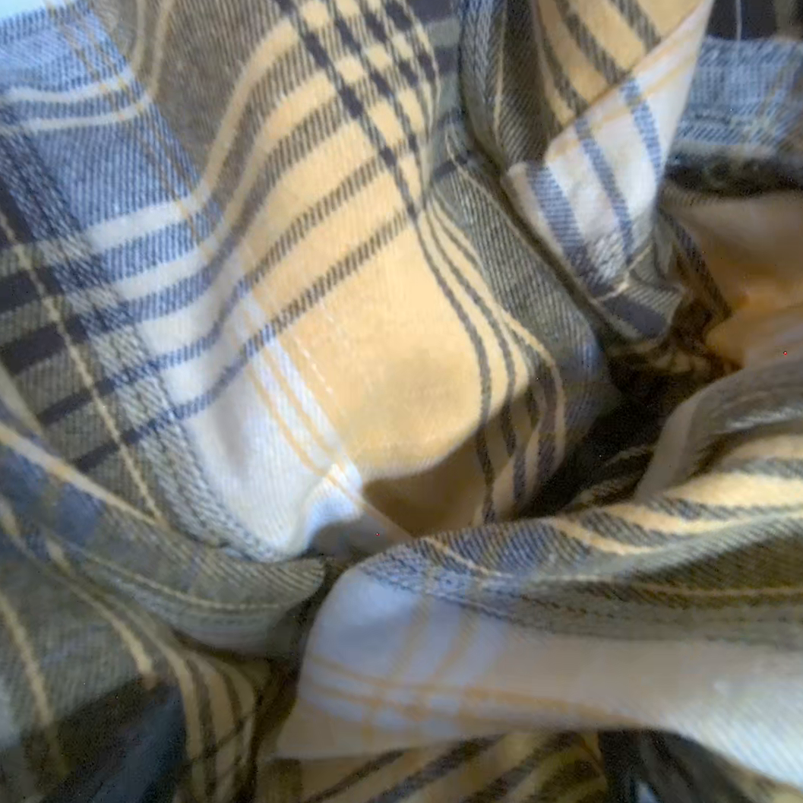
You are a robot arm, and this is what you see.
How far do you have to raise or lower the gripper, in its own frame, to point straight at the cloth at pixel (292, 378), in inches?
1.9 up
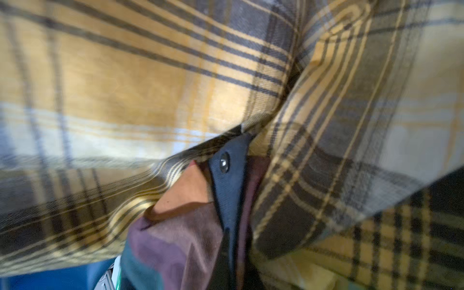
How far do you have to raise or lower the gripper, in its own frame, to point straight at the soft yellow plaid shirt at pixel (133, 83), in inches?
3.0 up
